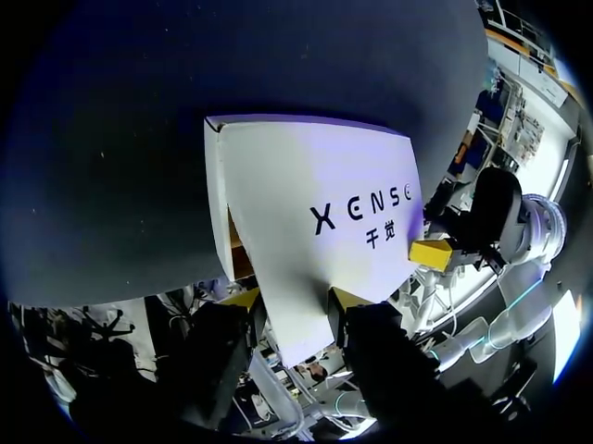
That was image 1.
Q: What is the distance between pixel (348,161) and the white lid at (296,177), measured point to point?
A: Measured point to point, pixel (348,161) and the white lid at (296,177) are 4.3cm apart.
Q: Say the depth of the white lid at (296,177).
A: By my estimate, the white lid at (296,177) is 9.9cm from the camera.
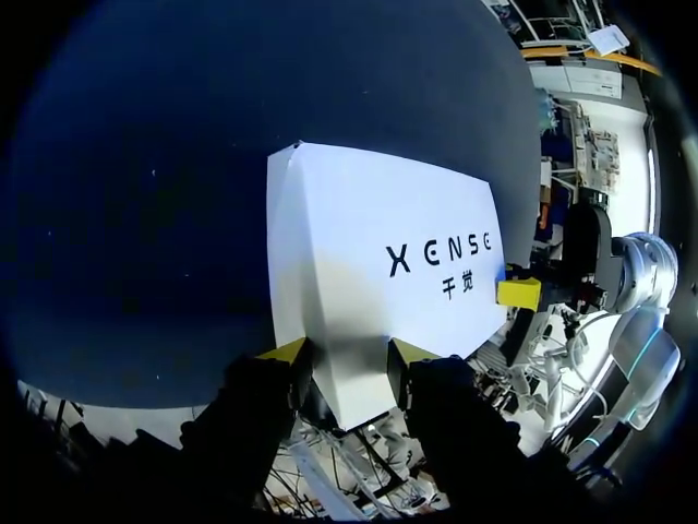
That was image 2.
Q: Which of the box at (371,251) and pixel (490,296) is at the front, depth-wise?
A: Between the box at (371,251) and pixel (490,296), the one that comes first in depth is the box at (371,251).
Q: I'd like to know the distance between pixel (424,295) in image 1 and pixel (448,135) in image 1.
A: The direct distance between pixel (424,295) in image 1 and pixel (448,135) in image 1 works out to 121.4cm.
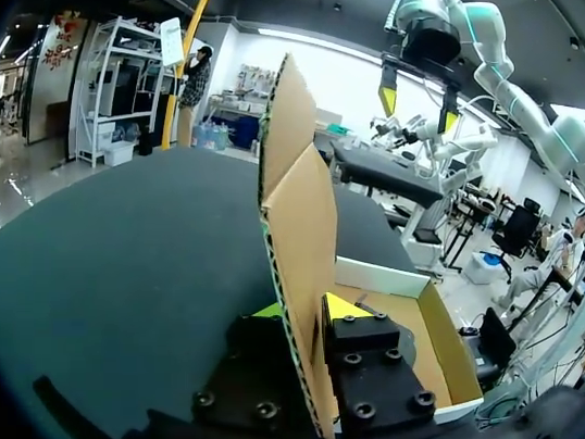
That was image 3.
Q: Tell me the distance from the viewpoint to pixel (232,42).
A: From where the picture was taken, pixel (232,42) is about 376.0cm away.
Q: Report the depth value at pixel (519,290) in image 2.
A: The z-distance from the camera to pixel (519,290) in image 2 is 14.8cm.
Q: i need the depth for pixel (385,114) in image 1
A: The camera is separated from pixel (385,114) in image 1 by 19.0cm.
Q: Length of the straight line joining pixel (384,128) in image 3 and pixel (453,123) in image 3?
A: The Euclidean distance from pixel (384,128) in image 3 to pixel (453,123) in image 3 measures 191.3cm.
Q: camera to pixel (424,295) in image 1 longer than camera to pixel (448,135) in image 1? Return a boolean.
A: true
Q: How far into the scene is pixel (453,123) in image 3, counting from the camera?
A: The estimated depth of pixel (453,123) in image 3 from the camera is 24.1cm.
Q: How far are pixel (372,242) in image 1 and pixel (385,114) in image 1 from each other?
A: The distance of pixel (372,242) in image 1 from pixel (385,114) in image 1 is about 15.8cm.
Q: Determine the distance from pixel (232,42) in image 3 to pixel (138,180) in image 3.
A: The segment joining pixel (232,42) in image 3 and pixel (138,180) in image 3 has a length of 511.7cm.
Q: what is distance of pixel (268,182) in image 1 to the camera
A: The depth of pixel (268,182) in image 1 is 9.1cm.
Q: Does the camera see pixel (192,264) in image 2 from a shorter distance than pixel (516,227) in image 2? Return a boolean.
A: true
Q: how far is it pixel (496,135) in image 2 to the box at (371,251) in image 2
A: Measured point to point, pixel (496,135) in image 2 and the box at (371,251) in image 2 are 31.8cm apart.
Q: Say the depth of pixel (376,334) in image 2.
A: The camera sees pixel (376,334) in image 2 at a depth of 10.6cm.
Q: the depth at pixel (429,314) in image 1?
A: Pixel (429,314) in image 1 has a depth from the camera of 104.2cm.
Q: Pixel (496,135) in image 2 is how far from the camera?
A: Measured from the camera, pixel (496,135) in image 2 is 26.1cm away.
